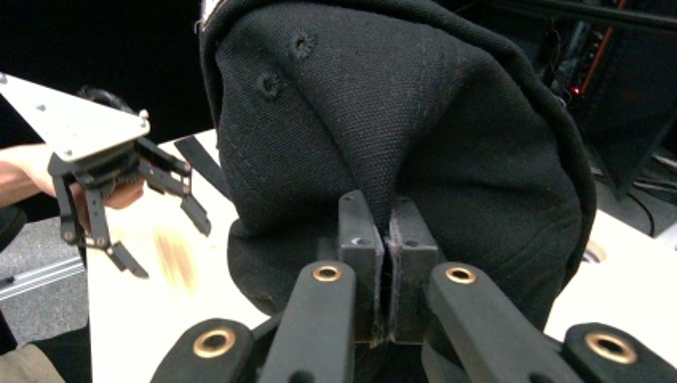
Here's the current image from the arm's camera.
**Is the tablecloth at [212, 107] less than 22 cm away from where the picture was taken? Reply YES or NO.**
No tablecloth in view, so I can't say.

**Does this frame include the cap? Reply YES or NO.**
YES.

